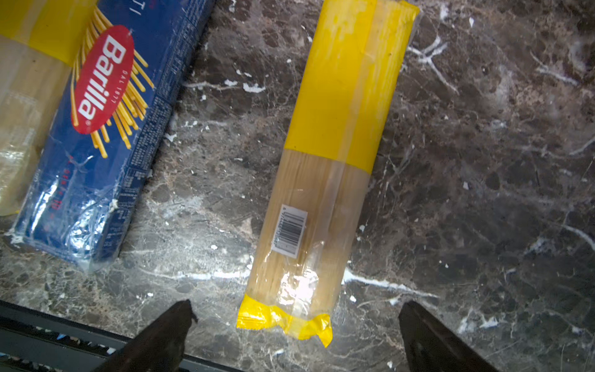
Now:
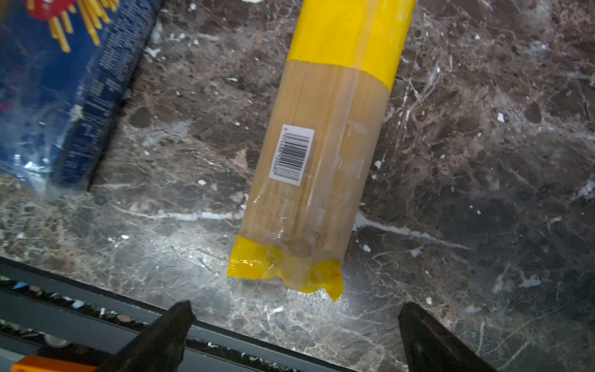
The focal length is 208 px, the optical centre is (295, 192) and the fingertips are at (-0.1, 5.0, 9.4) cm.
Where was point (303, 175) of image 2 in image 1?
[298, 250]
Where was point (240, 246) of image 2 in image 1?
[247, 303]
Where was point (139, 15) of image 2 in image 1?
[161, 116]
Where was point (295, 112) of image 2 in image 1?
[291, 194]
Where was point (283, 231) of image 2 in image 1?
[283, 294]
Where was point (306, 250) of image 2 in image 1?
[302, 309]
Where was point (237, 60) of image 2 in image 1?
[243, 142]
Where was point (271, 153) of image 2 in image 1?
[272, 228]
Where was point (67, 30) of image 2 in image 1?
[105, 140]
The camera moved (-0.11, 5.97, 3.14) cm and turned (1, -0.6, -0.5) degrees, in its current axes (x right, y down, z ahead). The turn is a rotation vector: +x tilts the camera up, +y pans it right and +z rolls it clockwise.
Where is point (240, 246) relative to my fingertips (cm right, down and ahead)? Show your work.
Match in image 1: (247, 303)
Lens distortion: small, but non-square pixels can throw off triangulation
Depth ≈ 15.7 cm
Right of the camera ≈ -4.1 cm
Down from the camera ≈ 3.9 cm
Offset = (right, down, depth) - fingertips = (-4.1, 3.9, 15.7) - (-0.1, 5.0, 9.4) = (-4.0, -1.1, 6.3) cm
Between the fingers? no
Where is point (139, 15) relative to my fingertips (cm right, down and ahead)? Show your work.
Match in image 1: (161, 116)
Lens distortion: small
With the camera's turn undone = (161, 116) rotated by (-1, 0.6, 0.5) degrees = (166, 119)
Disparity in y = 119 - 15 = 104 px
Pixels from centre = 119 - 192 = -73 px
Depth = (focal length · move down - pixels from centre · move ahead) / disparity = (208 · 5.97 - (-73) · 3.14) / 104 = (1241.76 - (-229.22)) / 104 = 1470.98 / 104 = 14.1 cm
Right of the camera ≈ -10.5 cm
Down from the camera ≈ -11.2 cm
Offset = (right, down, depth) - fingertips = (-10.5, -11.2, 14.1) - (-0.1, 5.0, 9.4) = (-10.4, -16.2, 4.7) cm
Between the fingers? no
